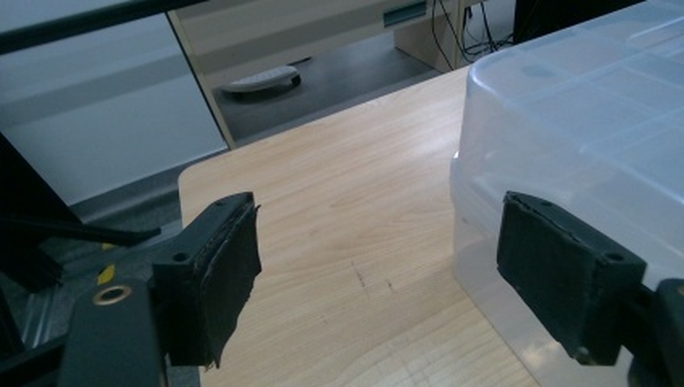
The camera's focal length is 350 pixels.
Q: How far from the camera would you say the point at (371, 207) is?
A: 14.9 inches
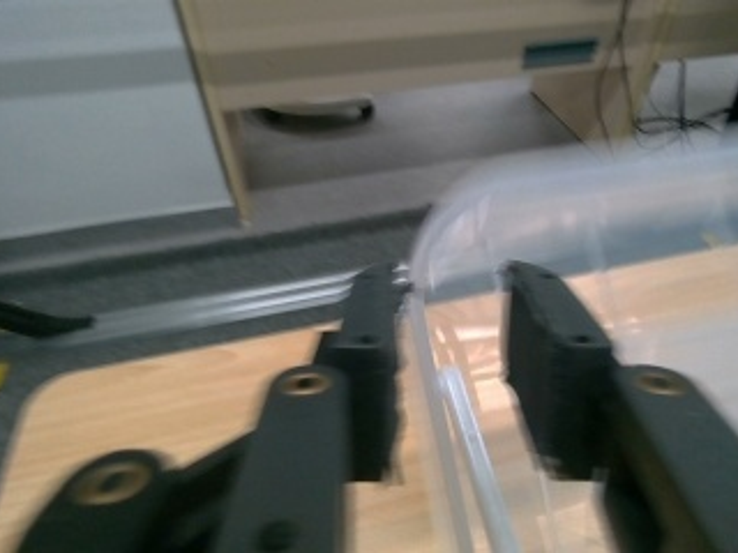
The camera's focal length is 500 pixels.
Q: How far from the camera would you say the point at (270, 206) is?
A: 57.7 inches
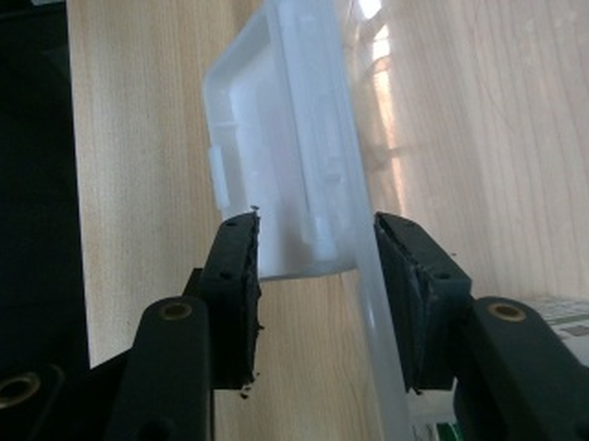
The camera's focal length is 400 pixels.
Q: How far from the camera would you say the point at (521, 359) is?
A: 2.3 inches
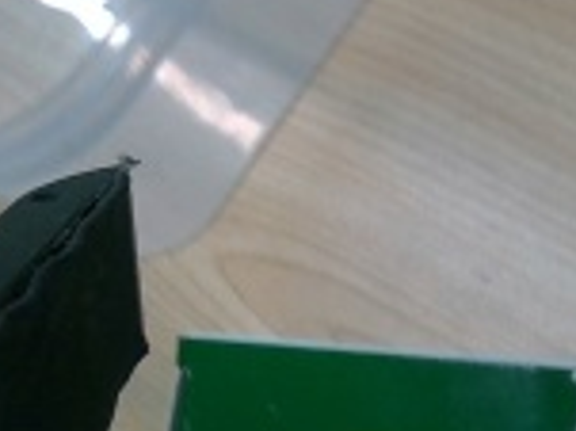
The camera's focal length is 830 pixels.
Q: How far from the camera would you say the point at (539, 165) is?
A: 9.1 inches
